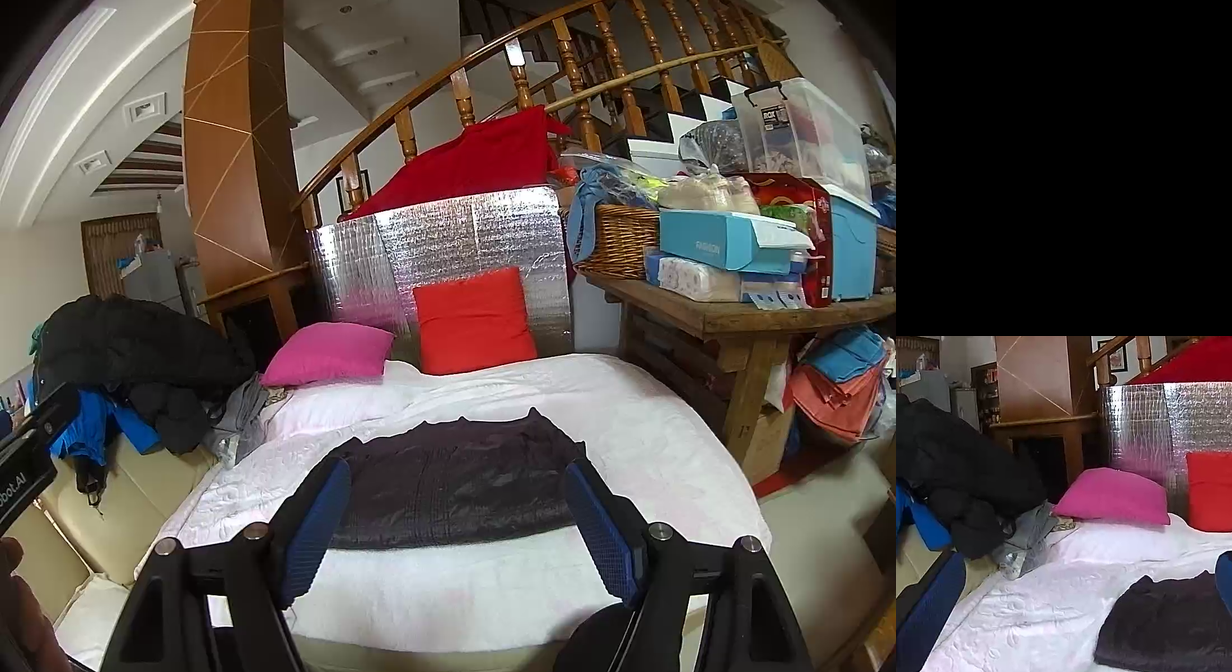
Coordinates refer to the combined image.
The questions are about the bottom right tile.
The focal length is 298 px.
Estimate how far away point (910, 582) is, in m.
0.687
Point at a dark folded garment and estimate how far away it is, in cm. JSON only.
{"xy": [1177, 624], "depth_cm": 56.3}
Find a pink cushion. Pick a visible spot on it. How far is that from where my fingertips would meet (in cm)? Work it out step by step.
Where the fingertips would meet: at (1086, 546), depth ≈ 13.1 cm
Pink cushion: at (1113, 496), depth ≈ 99.6 cm
Ahead = object depth − fingertip depth = 99.6 − 13.1 = 86.5 cm
Right of the fingertips ≈ 9.1 cm
Down from the fingertips ≈ 6.0 cm
Distance = √(ahead² + right² + down²) = √(86.5² + 9.1² + 6.0²) = 87.2 cm
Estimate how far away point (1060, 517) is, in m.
1.079
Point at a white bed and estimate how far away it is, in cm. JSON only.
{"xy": [1018, 624], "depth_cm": 69.8}
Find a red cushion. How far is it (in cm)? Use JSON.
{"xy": [1231, 489], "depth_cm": 114.6}
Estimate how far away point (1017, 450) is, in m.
1.360
